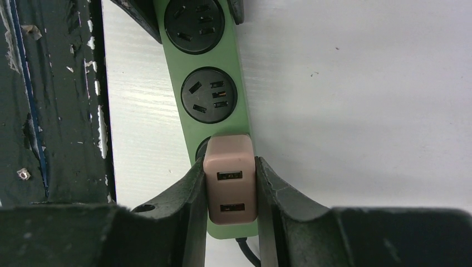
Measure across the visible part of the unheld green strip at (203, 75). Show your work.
Real span ≈ 4.6 cm
Edges: (171, 82), (240, 68)
Span in pixels = √((240 - 171)² + (82 - 68)²) = 70 px
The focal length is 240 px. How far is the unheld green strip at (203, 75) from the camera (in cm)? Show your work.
Distance = focal length × real span / span in pixels = 240 × 4.6 / 70 = 15.8 cm
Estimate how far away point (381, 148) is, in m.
0.184
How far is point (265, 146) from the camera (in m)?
0.193
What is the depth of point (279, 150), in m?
0.193
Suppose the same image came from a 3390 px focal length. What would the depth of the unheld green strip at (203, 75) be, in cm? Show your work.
Distance = focal length × real span / span in pixels = 3390 × 4.6 / 70 = 222.8 cm
